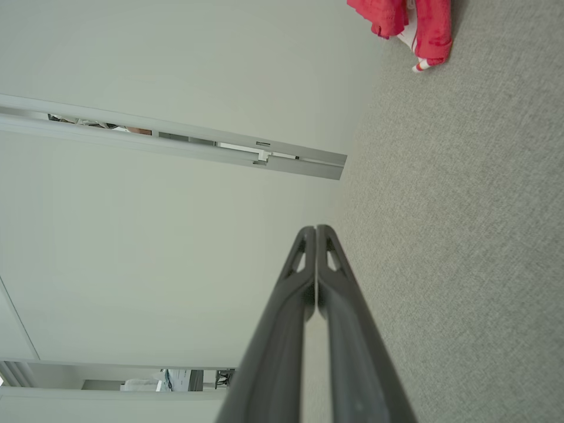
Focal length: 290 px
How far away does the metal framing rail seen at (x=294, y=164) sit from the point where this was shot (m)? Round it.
~0.80m.
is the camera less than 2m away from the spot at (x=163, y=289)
Yes.
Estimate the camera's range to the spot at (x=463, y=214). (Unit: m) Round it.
~0.18m.
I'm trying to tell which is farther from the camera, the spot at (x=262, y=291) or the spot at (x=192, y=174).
The spot at (x=262, y=291).
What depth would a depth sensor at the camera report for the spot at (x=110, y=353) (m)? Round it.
~1.20m.
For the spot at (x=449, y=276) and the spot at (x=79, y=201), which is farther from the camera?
The spot at (x=79, y=201).
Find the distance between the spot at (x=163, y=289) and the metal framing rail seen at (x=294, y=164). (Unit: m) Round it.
~0.63m.
